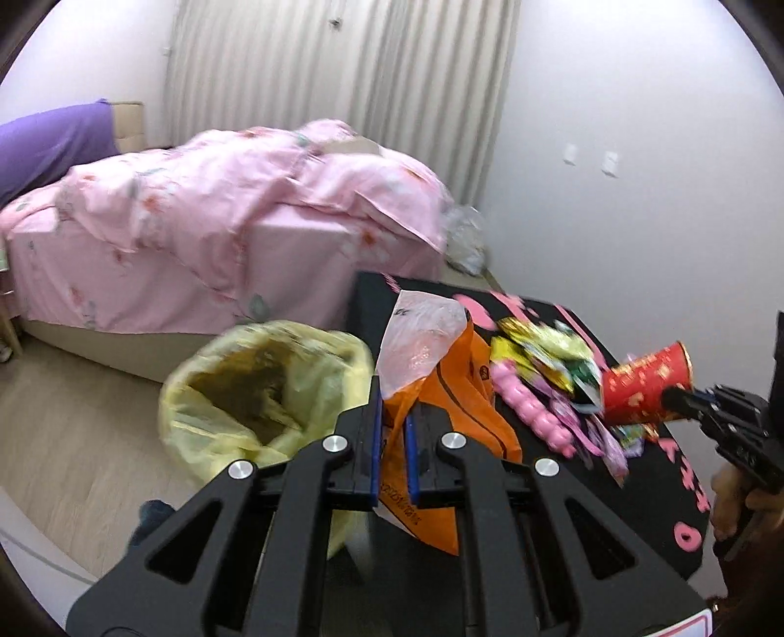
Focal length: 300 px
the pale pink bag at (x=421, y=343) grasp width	2.5 cm
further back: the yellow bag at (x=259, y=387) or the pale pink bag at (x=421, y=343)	the yellow bag
